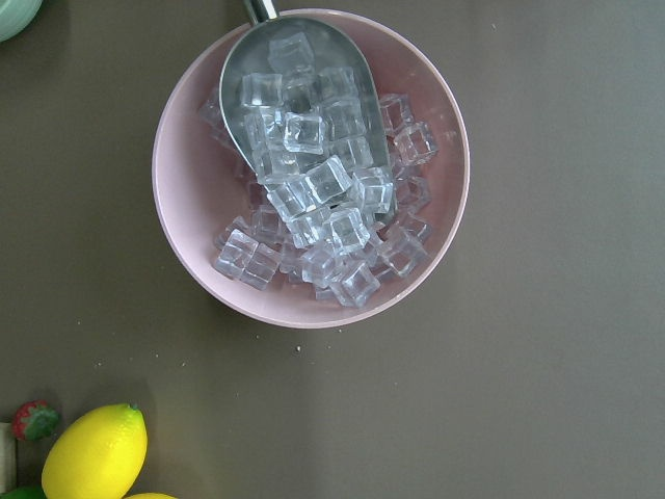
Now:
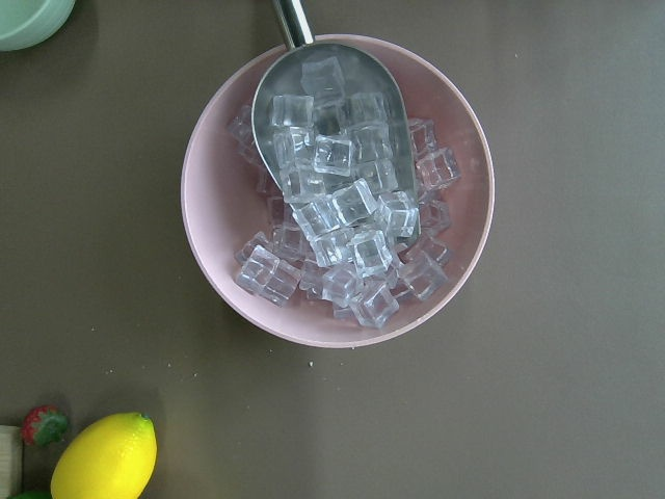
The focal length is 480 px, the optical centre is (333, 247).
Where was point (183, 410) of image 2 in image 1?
[172, 399]
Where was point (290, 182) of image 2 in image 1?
[263, 163]
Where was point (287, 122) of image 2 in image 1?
[256, 101]
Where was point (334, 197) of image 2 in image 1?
[307, 175]
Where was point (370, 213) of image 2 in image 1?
[344, 190]
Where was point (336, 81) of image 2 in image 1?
[303, 57]
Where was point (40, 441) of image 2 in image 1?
[30, 436]
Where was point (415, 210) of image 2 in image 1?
[390, 185]
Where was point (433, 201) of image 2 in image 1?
[413, 177]
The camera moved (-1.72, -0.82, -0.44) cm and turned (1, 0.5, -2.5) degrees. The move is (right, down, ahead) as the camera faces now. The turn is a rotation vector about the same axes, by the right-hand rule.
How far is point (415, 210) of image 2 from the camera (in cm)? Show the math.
Same point in image 1: (390, 185)
Lens distortion: small
Corrected for the turn = (390, 185) rotated by (-1, -0.5, 2.5) degrees = (388, 196)
Disparity in x = 388 - 415 = -27 px
Pixels from centre = 388 - 333 = 55 px
Depth = (focal length × move right - pixels from centre × move ahead) / disparity = (480 × (-1.72) - 55 × (-0.44)) / (-27) = (-825.6 - (-24.2)) / (-27) = -801.4 / (-27) = 29.7 cm
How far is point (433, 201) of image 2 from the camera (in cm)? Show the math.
Same point in image 1: (413, 177)
Lens distortion: small
Corrected for the turn = (413, 177) rotated by (-1, -0.5, 2.5) degrees = (411, 189)
Disparity in x = 411 - 433 = -22 px
Pixels from centre = 411 - 333 = 78 px
Depth = (focal length × move right - pixels from centre × move ahead) / disparity = (480 × (-1.72) - 78 × (-0.44)) / (-22) = (-825.6 - (-34.32)) / (-22) = -791.28 / (-22) = 36.0 cm
